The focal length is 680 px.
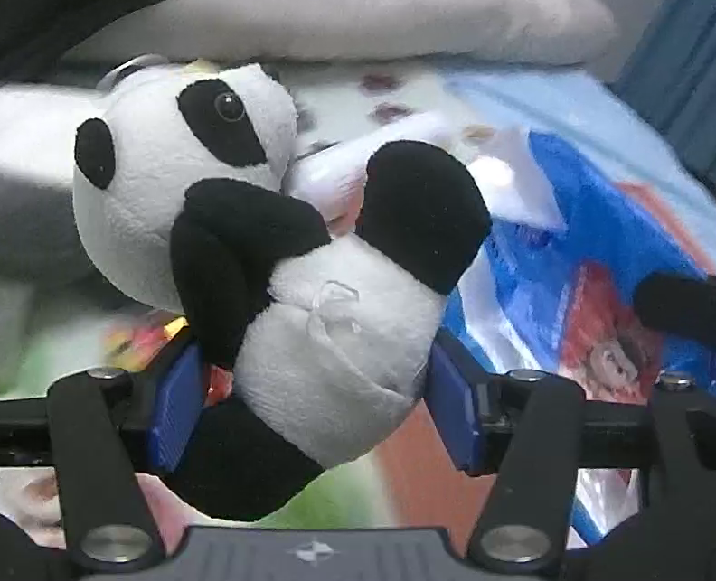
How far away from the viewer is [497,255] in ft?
0.747

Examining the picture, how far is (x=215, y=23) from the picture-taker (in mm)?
617

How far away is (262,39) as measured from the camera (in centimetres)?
66.4

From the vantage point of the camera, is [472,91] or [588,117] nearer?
[472,91]

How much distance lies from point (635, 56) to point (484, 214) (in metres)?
2.601

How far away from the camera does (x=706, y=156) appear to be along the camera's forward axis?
2213 mm

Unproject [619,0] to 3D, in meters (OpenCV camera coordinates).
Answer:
(0.946, -0.990, 2.112)

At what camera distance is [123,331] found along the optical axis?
1.465ft

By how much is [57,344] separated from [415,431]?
238 mm

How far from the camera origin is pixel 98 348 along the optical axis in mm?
432

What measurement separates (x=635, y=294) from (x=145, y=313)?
35.1 cm

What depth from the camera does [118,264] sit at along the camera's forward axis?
0.473ft

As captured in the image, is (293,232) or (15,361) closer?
(293,232)

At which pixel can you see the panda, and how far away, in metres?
[320,269], 0.141 metres

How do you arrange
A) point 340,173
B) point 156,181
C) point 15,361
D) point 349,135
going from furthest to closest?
point 349,135, point 340,173, point 15,361, point 156,181

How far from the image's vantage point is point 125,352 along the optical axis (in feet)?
1.340

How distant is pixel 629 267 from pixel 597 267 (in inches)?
0.47

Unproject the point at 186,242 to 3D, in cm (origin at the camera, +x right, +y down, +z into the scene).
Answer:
(-3.4, -0.9, 13.4)
